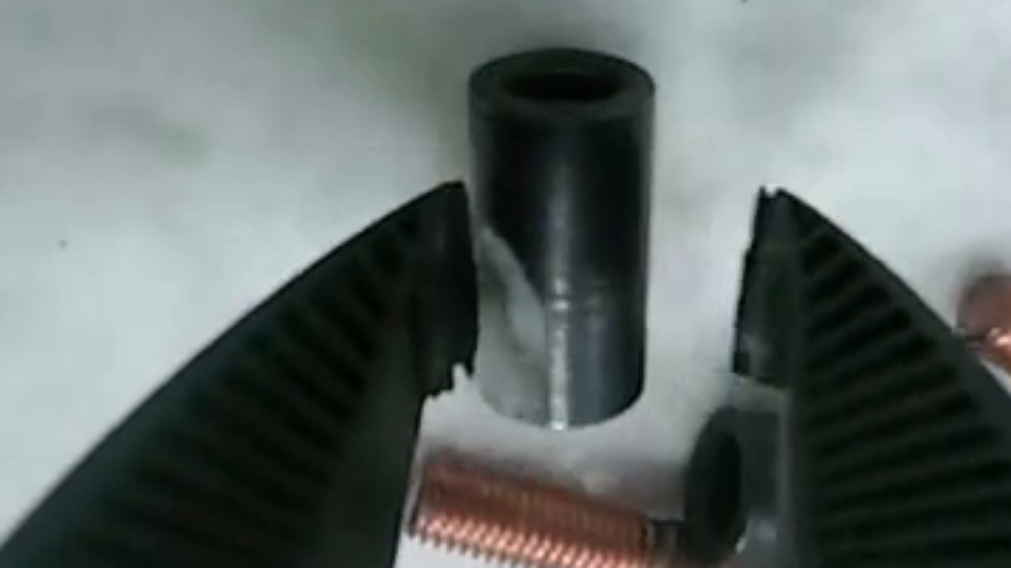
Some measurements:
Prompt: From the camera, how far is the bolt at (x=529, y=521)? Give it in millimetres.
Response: 156

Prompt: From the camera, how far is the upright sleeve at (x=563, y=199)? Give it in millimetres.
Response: 127

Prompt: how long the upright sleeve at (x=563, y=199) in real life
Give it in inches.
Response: 1.6

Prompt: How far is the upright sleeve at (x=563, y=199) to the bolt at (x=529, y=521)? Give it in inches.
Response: 2.0

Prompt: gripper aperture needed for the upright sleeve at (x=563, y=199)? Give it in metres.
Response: 0.018

